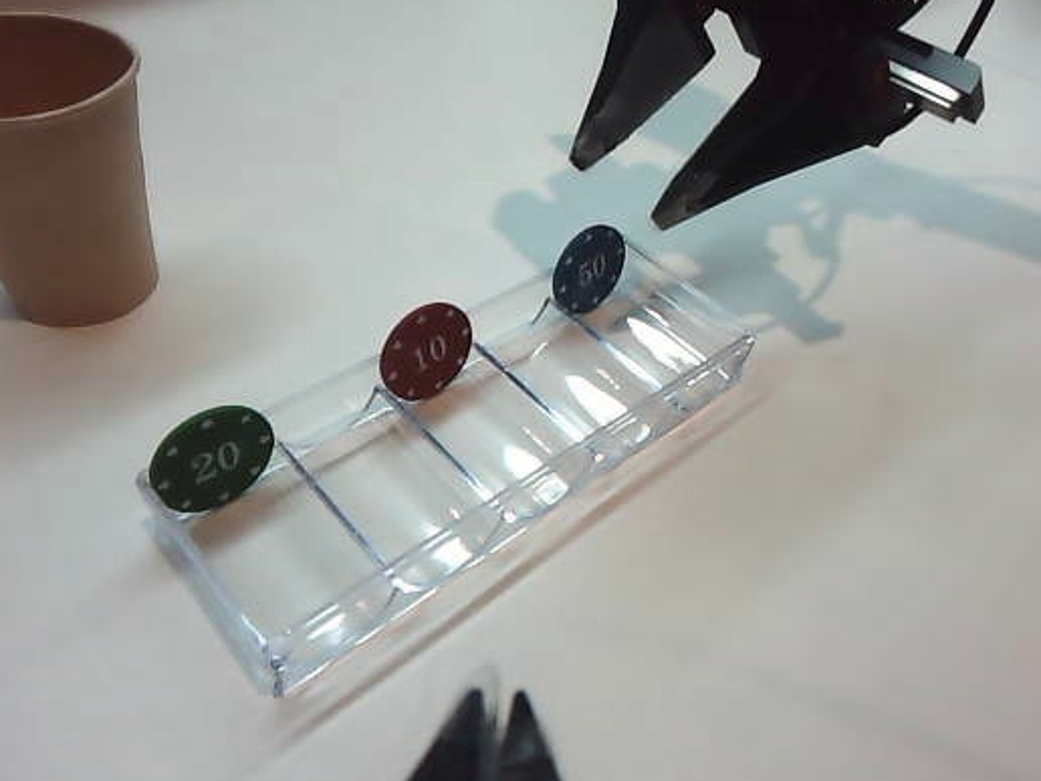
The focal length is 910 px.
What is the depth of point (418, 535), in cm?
29.2
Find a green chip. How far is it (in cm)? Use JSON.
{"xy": [216, 451], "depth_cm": 27.4}
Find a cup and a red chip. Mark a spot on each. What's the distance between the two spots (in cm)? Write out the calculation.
Cup: at (29, 178), depth ~ 29.0 cm
Red chip: at (428, 348), depth ~ 31.6 cm
Gap across the image ~ 13.2 cm
Depth gap = 31.6 - 29.0 = 2.6 cm
Total distance = sqrt(gap across the image**2 + depth gap**2) = sqrt(13.2**2 + 2.6**2) = 13.5 cm
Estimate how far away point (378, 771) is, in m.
0.241
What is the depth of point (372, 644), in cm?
26.6
